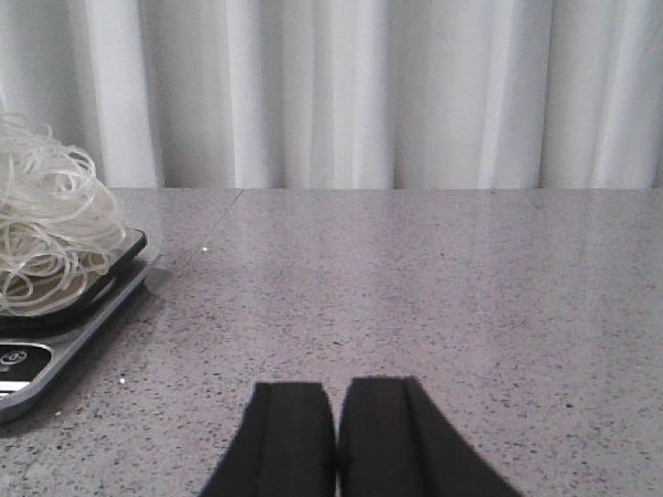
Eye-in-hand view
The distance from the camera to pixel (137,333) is 39 cm.
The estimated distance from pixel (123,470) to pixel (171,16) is 56 cm.
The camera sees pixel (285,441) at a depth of 9 cm.
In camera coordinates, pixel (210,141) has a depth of 75 cm.
